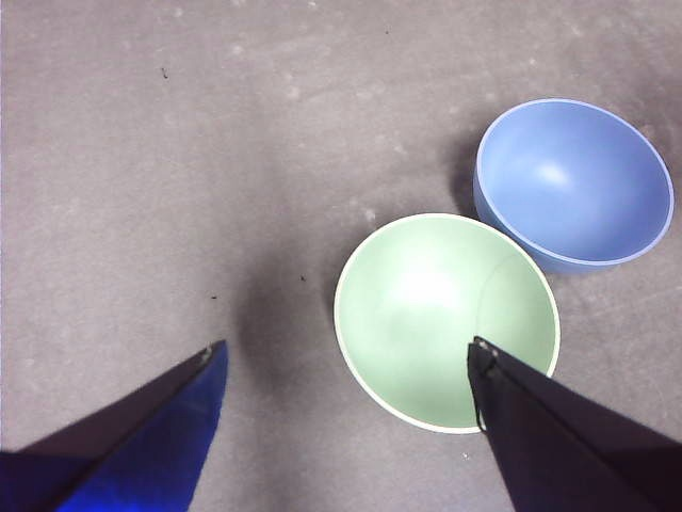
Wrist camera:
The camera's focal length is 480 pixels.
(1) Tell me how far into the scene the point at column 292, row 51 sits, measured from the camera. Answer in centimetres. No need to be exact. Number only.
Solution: 53
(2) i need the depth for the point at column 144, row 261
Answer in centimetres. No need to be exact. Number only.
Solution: 42
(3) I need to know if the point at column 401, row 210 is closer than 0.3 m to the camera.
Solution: Nope.
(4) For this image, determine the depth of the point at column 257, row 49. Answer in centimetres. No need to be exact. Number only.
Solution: 53
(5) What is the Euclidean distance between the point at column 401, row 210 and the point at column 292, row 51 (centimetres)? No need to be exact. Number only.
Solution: 22
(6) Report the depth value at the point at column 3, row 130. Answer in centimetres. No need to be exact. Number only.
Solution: 47
